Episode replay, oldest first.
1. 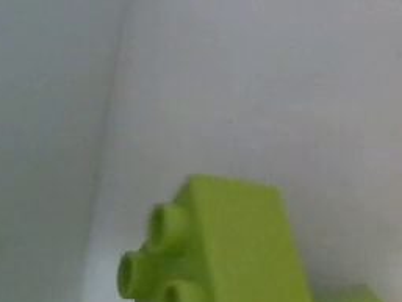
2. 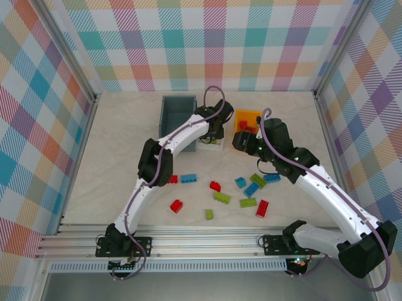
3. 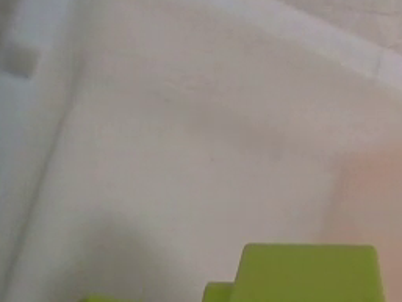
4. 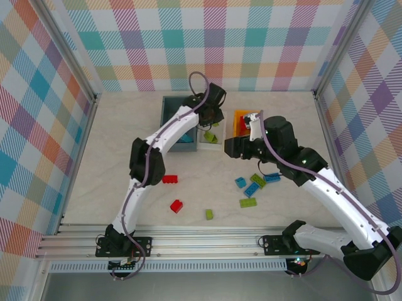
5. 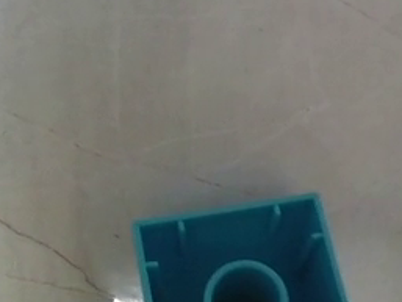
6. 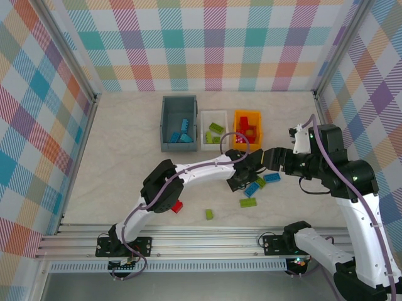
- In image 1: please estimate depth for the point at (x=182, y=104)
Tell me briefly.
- I'd say 14.2 cm.
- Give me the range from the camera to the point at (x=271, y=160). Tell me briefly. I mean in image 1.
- Approximately 13.8 cm.
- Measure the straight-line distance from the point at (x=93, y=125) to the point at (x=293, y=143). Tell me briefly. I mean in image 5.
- Around 3.5 cm, point to point.
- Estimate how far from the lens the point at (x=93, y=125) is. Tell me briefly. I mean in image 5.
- The point at (x=93, y=125) sits about 10.6 cm away.
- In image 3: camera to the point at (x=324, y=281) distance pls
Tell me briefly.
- Approximately 7.6 cm.
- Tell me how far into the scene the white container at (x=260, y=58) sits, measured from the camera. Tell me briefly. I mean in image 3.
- It's about 16.0 cm away.
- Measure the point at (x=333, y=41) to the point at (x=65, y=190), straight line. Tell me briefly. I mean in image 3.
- Just about 10.3 cm.
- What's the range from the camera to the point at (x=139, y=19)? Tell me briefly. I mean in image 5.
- 10.3 cm or so.
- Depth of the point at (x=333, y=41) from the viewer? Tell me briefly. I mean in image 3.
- About 14.8 cm.
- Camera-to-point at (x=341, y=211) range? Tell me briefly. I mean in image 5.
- Roughly 11.6 cm.
